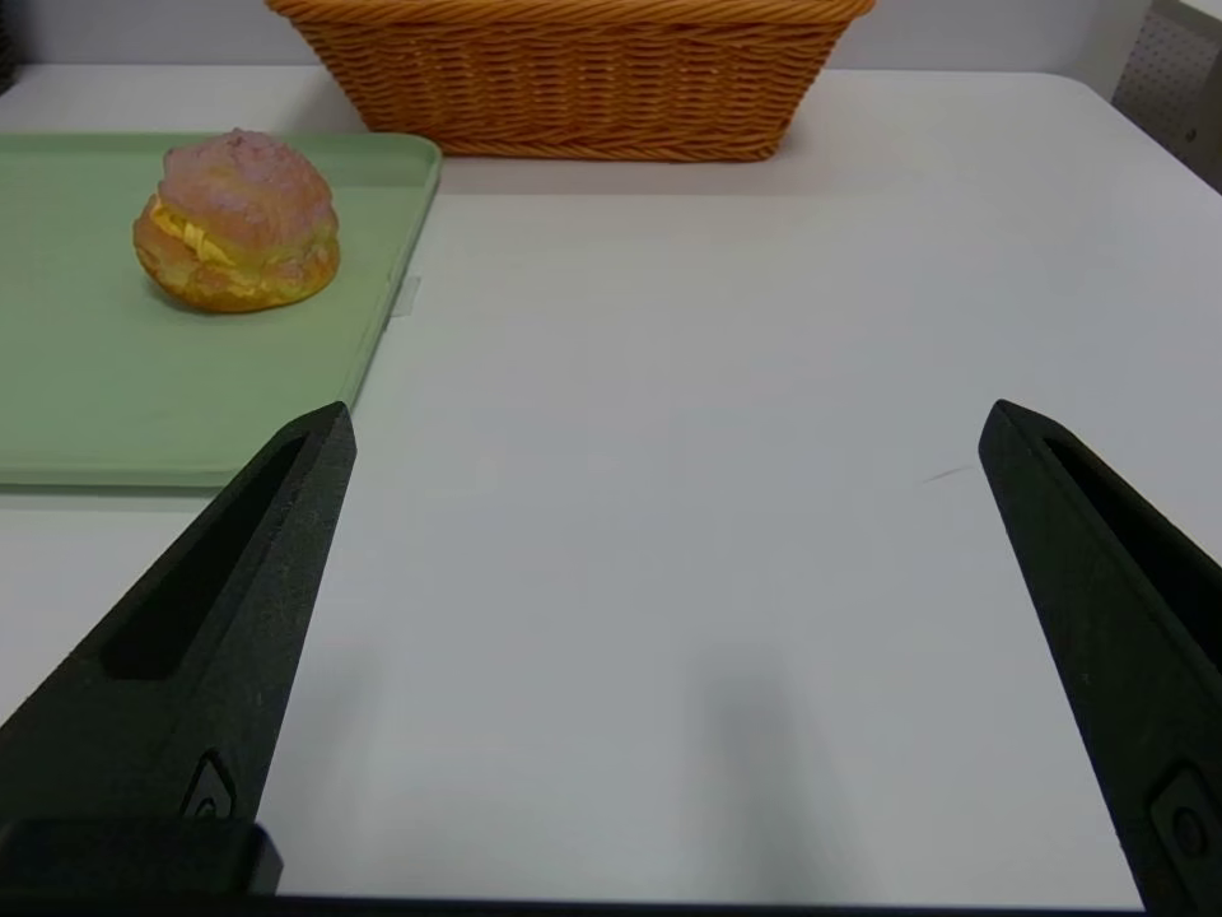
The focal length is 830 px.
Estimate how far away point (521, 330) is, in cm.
33.3
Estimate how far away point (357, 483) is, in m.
0.265
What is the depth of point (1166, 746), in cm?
7.7
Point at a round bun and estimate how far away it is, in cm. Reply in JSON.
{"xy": [238, 220], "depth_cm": 31.5}
